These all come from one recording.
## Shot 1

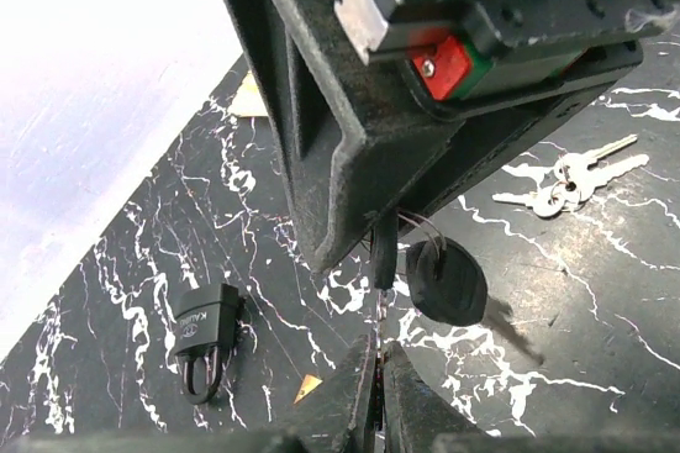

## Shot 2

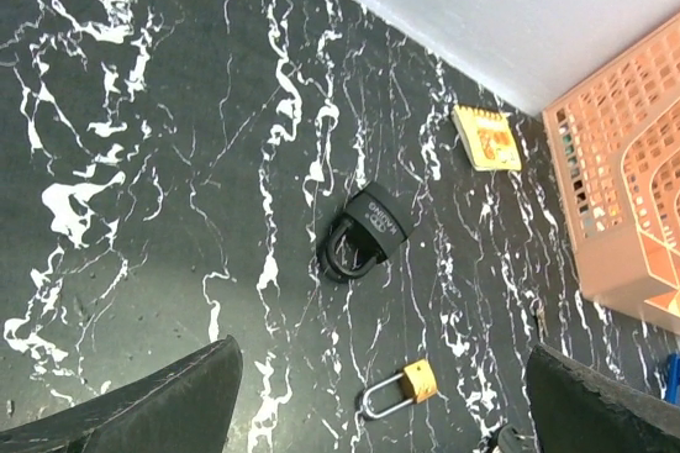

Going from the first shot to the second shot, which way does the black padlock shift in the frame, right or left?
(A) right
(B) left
(A)
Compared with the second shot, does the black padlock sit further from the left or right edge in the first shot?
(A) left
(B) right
(B)
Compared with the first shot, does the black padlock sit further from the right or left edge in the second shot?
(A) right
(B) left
(B)
